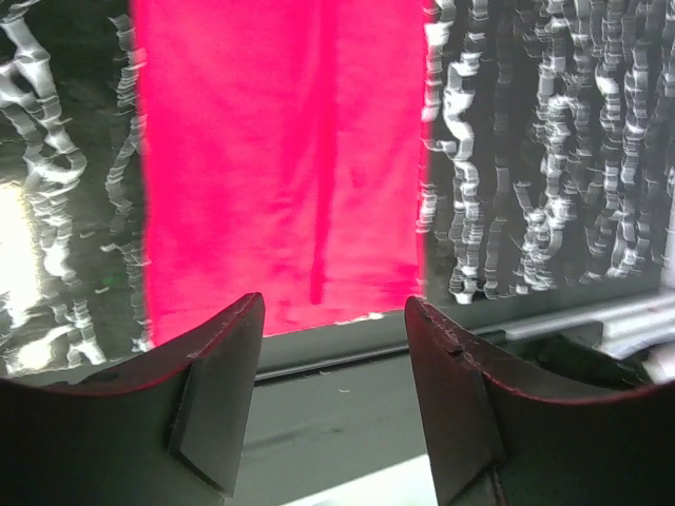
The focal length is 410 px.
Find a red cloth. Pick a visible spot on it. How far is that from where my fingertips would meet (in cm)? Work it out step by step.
Where the fingertips would meet: pixel (333, 310), depth ≈ 14.9 cm
Red cloth: pixel (282, 105), depth ≈ 30.8 cm
Forward = object depth - fingertip depth = 30.8 - 14.9 = 15.9 cm
Right of the fingertips ≈ -4.1 cm
Down from the fingertips ≈ -13.3 cm
Total distance = sqrt(forward^2 + right^2 + down^2) = sqrt(15.9^2 + (-4.1)^2 + (-13.3)^2) = 21.1 cm
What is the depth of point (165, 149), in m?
0.28
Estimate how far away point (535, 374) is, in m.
0.08
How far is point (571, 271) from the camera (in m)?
0.49
